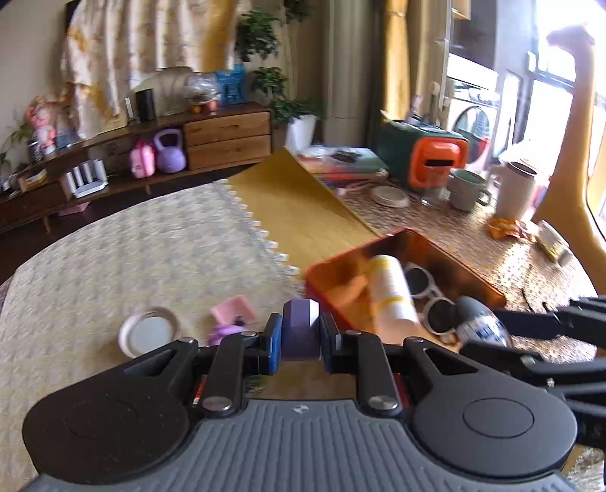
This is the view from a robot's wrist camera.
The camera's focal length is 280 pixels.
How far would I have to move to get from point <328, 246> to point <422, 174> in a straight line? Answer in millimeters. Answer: approx 299 millimeters
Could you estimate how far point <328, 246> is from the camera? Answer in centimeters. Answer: I'd estimate 43.8 centimeters.
